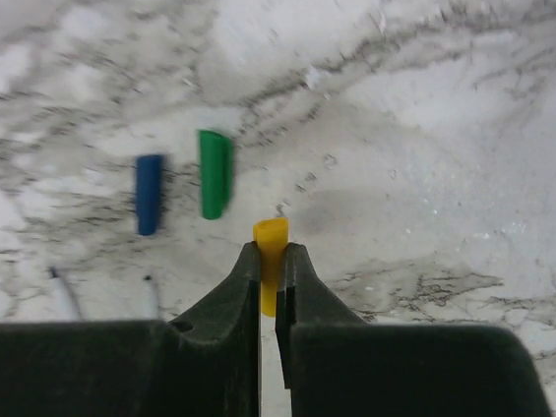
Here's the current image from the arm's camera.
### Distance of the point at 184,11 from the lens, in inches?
Looks like 6 inches.

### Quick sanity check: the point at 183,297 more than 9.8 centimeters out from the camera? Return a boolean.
true

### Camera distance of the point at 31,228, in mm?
It's 219 millimeters away.

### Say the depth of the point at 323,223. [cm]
Depth: 19 centimeters.

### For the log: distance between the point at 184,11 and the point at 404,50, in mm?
approx 93 millimeters

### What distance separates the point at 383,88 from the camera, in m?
That's 0.16 meters.

